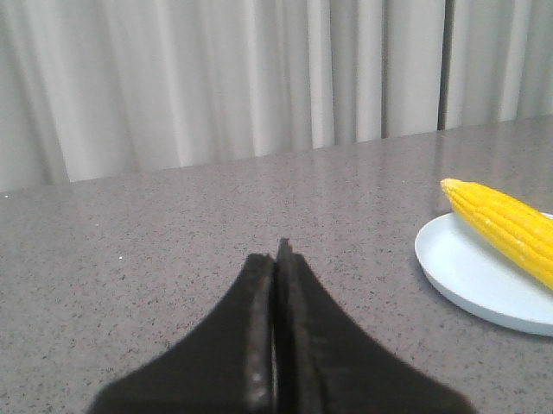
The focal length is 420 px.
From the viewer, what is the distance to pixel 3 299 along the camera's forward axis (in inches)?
16.28

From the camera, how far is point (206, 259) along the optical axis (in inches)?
17.77

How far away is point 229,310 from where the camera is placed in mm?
86

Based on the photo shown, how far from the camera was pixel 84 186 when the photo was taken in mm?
686

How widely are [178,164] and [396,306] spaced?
0.490 meters

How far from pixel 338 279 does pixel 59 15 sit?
0.544 metres

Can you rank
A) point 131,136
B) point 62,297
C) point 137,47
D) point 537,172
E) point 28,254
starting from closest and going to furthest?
point 62,297 < point 28,254 < point 537,172 < point 137,47 < point 131,136

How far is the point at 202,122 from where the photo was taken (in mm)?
725

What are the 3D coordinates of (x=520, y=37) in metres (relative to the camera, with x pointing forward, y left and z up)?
(0.776, -0.442, 0.274)

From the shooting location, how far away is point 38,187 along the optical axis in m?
0.700

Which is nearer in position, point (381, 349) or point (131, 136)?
point (381, 349)

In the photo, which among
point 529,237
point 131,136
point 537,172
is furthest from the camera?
point 131,136

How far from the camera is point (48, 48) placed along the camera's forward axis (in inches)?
24.68

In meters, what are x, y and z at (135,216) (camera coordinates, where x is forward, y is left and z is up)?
(0.564, 0.189, -0.039)

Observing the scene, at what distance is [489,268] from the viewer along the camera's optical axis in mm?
392

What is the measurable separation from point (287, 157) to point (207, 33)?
242mm

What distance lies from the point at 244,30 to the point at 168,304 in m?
0.467

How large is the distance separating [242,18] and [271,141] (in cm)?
20.9

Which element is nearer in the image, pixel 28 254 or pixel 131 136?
pixel 28 254

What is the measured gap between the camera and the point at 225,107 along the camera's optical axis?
0.733 metres

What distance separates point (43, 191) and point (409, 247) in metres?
0.566

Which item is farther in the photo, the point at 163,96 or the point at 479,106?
the point at 479,106

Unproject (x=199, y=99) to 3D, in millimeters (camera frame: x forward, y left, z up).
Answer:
(710, 131, 148)
